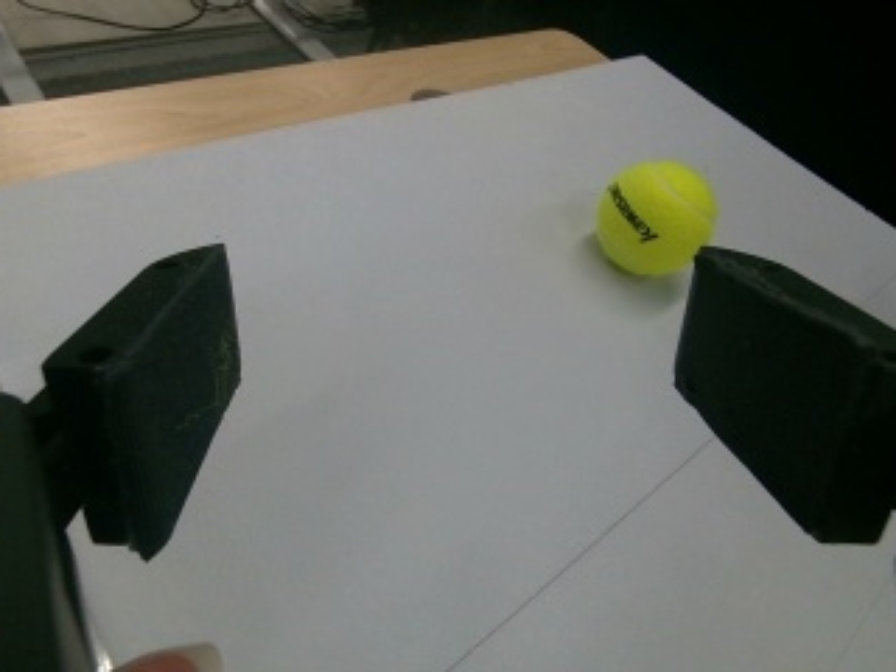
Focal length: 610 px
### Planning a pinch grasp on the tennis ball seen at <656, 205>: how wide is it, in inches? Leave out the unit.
2.5

